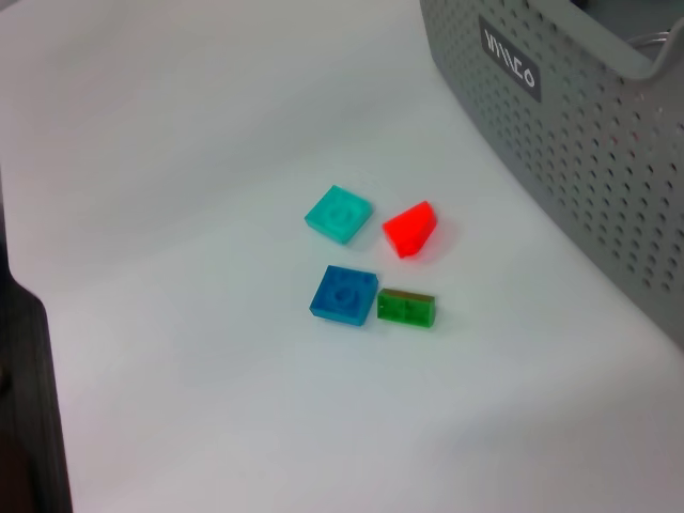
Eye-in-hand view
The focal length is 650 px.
Q1. Could you check which is nearer to the camera, pixel (x=628, y=141) or pixel (x=362, y=134)?
A1. Pixel (x=628, y=141).

Q2. Next, the distance between pixel (x=251, y=382) and pixel (x=362, y=134).
A2. 19.5 cm.

Q3. Which is the more faraway one, pixel (x=74, y=129) or pixel (x=251, y=382)?
A3. Pixel (x=74, y=129).

Q4. How much distance separates the camera from pixel (x=476, y=222)?
A4. 39.5 cm.

